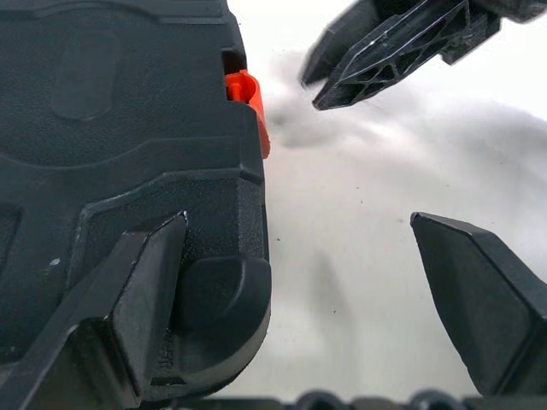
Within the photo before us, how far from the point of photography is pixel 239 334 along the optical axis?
0.295 feet

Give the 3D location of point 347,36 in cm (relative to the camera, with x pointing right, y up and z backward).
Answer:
(3.6, 8.6, -16.6)

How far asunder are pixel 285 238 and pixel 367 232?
0.137 ft

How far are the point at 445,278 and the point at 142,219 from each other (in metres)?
0.09

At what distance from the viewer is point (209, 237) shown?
0.327ft

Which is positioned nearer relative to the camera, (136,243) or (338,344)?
(136,243)

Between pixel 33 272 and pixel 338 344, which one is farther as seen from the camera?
pixel 338 344

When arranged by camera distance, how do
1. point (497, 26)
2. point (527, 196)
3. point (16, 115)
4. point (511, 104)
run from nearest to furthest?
point (16, 115) → point (497, 26) → point (527, 196) → point (511, 104)

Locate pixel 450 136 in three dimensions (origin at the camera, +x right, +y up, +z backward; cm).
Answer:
(11.5, 4.7, -21.7)

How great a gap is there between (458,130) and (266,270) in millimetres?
189

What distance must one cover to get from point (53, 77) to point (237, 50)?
76mm

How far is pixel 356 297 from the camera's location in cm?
14.8

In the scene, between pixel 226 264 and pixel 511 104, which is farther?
pixel 511 104

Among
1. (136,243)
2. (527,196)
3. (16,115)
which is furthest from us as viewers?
(527,196)

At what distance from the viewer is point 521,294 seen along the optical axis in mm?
61

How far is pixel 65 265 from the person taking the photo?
0.296 feet

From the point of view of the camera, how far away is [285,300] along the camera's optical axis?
143mm

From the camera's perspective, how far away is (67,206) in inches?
3.93

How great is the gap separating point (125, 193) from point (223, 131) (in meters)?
0.04

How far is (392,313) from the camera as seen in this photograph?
146mm

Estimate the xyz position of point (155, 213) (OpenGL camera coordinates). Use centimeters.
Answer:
(-3.6, -0.1, -10.2)

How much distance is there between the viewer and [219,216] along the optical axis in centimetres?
10.3

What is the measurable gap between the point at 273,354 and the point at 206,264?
2.27 inches
